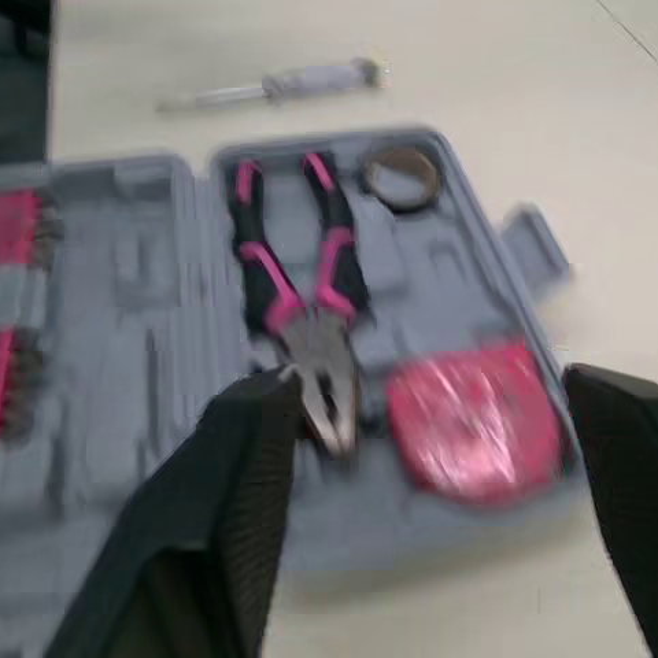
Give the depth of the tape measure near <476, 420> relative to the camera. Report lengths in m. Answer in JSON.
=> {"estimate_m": 0.185}
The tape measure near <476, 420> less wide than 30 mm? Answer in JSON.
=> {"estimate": false}
